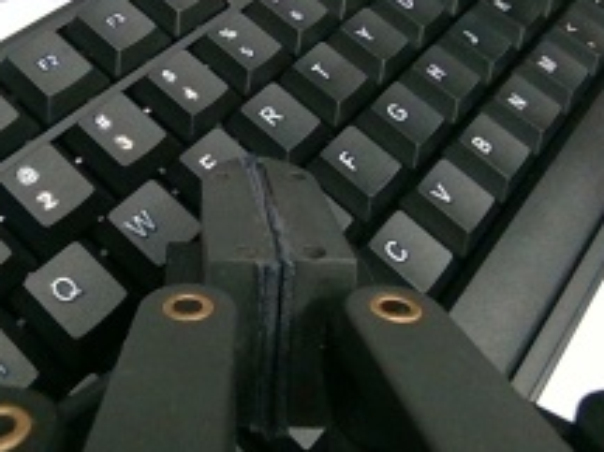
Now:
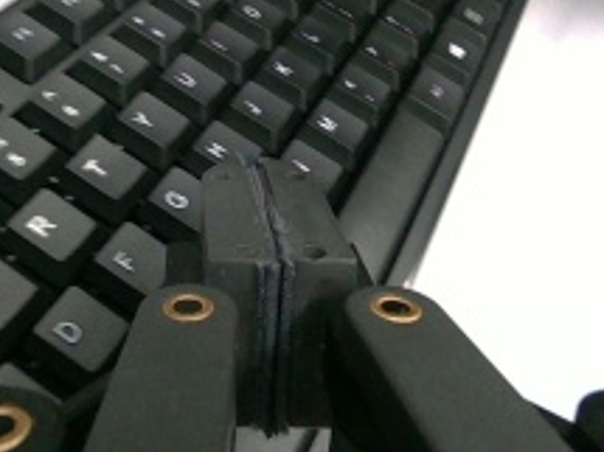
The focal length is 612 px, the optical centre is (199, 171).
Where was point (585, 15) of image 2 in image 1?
out of view
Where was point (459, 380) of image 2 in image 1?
on the gripper
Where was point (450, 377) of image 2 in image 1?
on the gripper
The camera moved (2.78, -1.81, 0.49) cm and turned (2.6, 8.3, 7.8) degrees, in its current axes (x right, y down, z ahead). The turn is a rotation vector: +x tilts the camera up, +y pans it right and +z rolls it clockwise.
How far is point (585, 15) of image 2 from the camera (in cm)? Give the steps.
In image 1: out of view, so can't triangulate
Estimated depth: about 25.5 cm
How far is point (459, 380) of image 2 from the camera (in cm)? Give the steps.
In image 1: it moves with the camera, so can't triangulate
Estimated depth: about 5.7 cm
